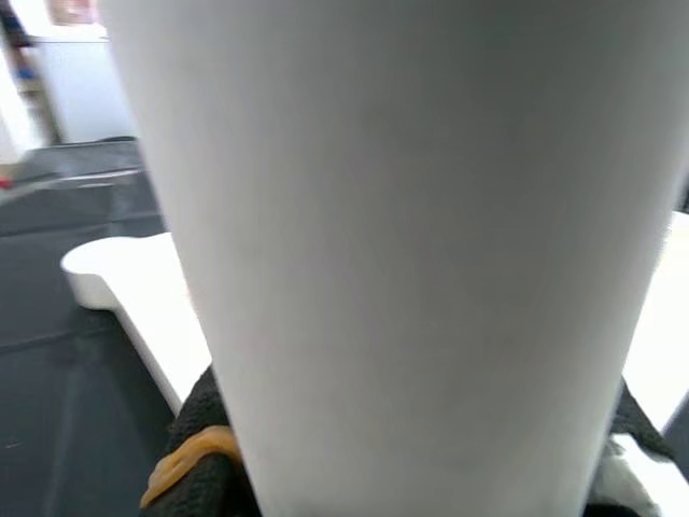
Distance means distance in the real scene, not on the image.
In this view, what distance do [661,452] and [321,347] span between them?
0.052 m

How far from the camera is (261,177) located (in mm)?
47

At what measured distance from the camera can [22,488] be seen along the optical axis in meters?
0.201

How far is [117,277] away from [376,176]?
0.970ft

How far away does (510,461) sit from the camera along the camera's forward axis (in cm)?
6.1

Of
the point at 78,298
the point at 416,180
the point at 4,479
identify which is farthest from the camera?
the point at 78,298

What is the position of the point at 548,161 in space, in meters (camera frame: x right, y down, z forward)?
(0.021, -0.010, 0.045)

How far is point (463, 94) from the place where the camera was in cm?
4.2

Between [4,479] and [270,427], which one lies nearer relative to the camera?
[270,427]

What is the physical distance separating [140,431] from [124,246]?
14.5 cm

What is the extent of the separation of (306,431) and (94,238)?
1.356 ft

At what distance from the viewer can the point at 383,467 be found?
62 millimetres

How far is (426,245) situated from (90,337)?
12.05 inches

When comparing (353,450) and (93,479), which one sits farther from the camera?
(93,479)

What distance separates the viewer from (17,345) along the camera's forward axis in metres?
0.278

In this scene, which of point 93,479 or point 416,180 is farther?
point 93,479

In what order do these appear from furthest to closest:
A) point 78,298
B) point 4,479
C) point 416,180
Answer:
point 78,298, point 4,479, point 416,180

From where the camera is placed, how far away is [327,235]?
0.048 meters

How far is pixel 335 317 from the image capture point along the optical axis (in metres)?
0.051

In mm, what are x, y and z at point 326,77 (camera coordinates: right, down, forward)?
(-2, -17, 42)

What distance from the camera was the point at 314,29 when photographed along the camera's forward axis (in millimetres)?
41

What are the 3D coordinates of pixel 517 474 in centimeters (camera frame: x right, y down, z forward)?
(2.4, 3.2, 6.3)
